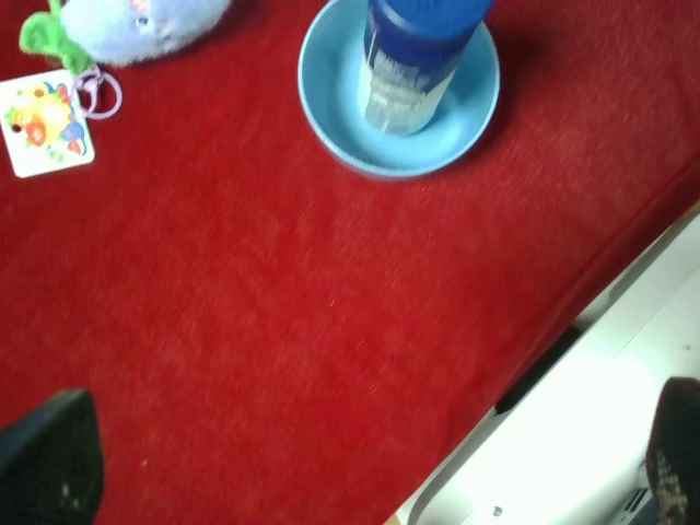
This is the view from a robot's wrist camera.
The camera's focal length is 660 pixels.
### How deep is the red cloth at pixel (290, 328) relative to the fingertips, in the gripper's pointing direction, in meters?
Approximately 0.274 m.

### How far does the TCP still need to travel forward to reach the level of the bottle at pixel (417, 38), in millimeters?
Approximately 171 mm.

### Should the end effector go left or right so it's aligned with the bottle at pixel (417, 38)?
Right.

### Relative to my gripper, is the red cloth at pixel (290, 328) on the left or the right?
Left.

